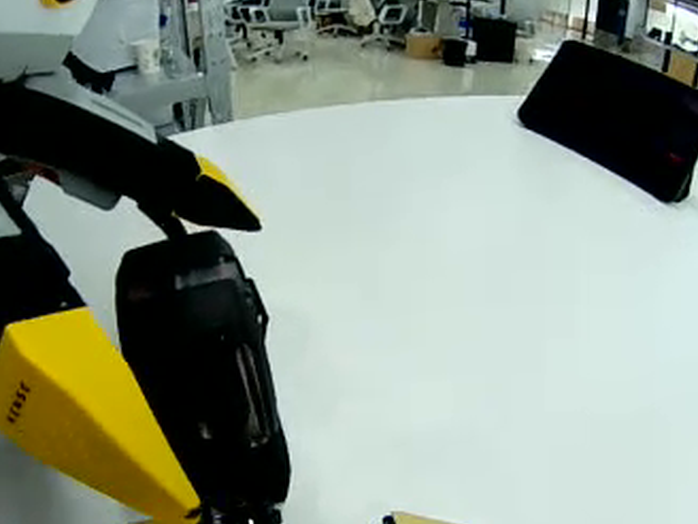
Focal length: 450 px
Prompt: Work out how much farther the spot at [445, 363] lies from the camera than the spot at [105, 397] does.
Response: 5.6 inches

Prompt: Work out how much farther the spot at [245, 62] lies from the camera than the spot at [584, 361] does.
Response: 147.2 inches

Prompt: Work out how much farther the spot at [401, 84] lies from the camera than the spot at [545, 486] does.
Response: 127.4 inches

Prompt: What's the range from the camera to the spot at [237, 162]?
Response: 15.8 inches

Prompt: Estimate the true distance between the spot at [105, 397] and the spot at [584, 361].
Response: 9.0 inches

